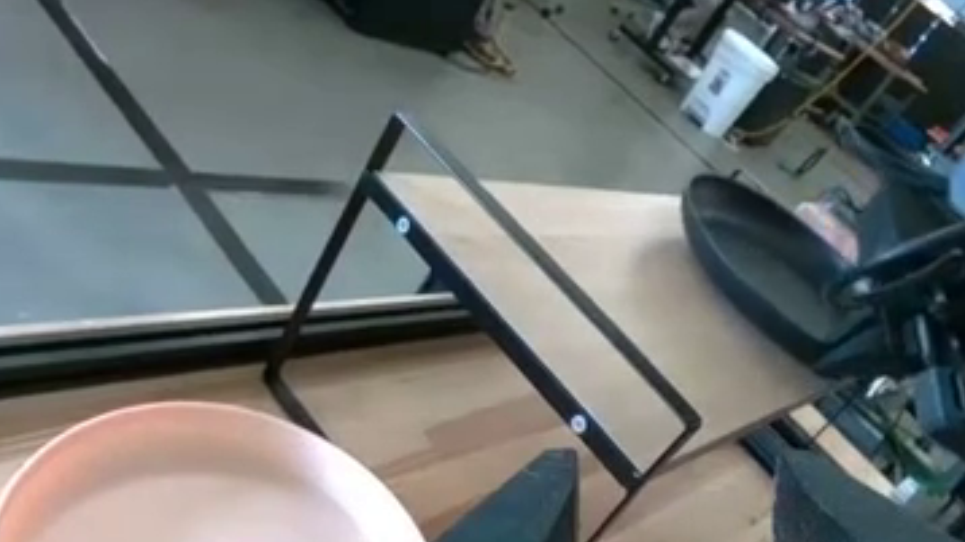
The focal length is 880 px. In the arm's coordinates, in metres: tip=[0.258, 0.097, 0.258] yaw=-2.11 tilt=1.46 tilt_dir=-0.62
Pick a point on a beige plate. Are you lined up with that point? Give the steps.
Beige plate: pixel (192, 529)
Going straight down, the gripper lands: below the picture
Gap right in the picture: about -0.060 m
Gap up in the picture: about 0.216 m
Picture right, in the arm's axes = (cos(yaw), sin(yaw)) = (cos(-2.11), sin(-2.11)) = (-0.513, -0.858)
Picture up, in the arm's axes = (-sin(yaw), cos(yaw)) = (0.858, -0.513)
Move = gap right * picture right + gap up * picture up = -0.060 * (-0.513, -0.858) + 0.216 * (0.858, -0.513) = (0.216, -0.059) m
New position = tip + move = (0.258, 0.097) + (0.216, -0.059) = (0.474, 0.038) m
Length of the move = sqrt(0.216^2 + (-0.059)^2) = 0.224 m
Lined up (within 0.02 m)? 0.224 >= 0.02, so no
